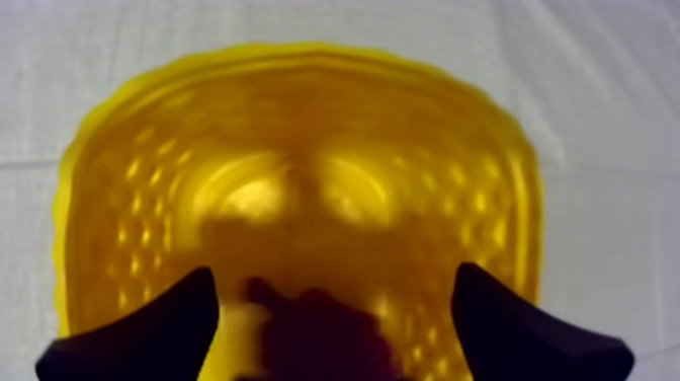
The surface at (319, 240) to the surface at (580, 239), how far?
19.1cm.

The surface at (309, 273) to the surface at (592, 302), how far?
21.8cm.

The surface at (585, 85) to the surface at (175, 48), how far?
29.8cm.

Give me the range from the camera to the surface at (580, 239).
25.5cm.

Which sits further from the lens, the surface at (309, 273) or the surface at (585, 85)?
The surface at (585, 85).

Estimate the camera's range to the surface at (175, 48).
21.7cm.

